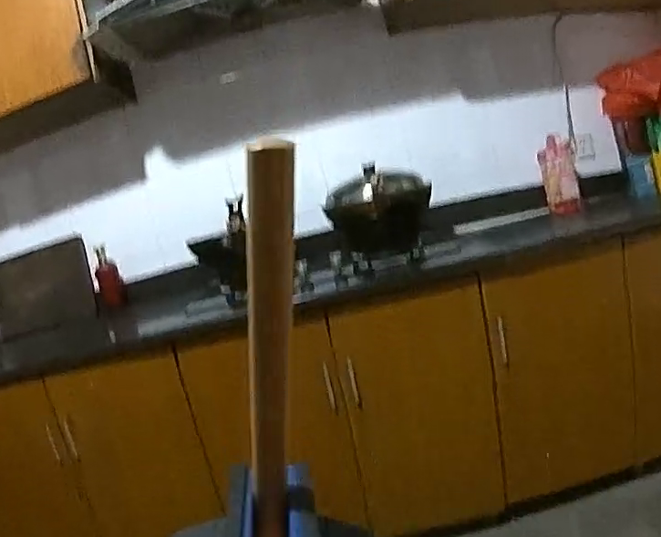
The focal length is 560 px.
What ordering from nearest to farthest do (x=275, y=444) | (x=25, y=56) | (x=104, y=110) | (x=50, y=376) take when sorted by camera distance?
(x=275, y=444), (x=50, y=376), (x=25, y=56), (x=104, y=110)

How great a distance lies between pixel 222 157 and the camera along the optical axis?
71.82 inches

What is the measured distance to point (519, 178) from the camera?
1849 millimetres

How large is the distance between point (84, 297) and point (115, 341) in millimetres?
560

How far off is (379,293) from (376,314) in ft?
0.165

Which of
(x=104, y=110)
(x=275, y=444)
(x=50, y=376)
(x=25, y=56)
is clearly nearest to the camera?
(x=275, y=444)

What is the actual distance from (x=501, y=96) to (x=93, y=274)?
5.071 ft

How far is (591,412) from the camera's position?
135.5 centimetres

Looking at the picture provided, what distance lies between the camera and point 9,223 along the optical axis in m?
1.822

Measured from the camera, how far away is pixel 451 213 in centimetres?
184.1

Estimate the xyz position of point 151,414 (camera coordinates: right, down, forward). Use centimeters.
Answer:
(-44.6, 36.1, 131.8)

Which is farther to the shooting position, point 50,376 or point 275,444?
point 50,376

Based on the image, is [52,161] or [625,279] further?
[52,161]

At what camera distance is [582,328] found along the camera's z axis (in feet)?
4.360

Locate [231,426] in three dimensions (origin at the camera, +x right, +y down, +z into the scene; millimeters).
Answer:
(-243, 387, 1326)

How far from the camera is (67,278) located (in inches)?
70.67

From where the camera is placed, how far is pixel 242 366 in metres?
1.314

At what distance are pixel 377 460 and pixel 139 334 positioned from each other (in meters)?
0.684

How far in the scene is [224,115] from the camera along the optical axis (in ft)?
5.947

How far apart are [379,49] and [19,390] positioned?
5.060 feet

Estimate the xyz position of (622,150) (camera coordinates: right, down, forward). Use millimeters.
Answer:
(1051, -448, 1795)

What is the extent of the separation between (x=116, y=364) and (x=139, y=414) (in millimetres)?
142

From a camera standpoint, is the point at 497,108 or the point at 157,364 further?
the point at 497,108
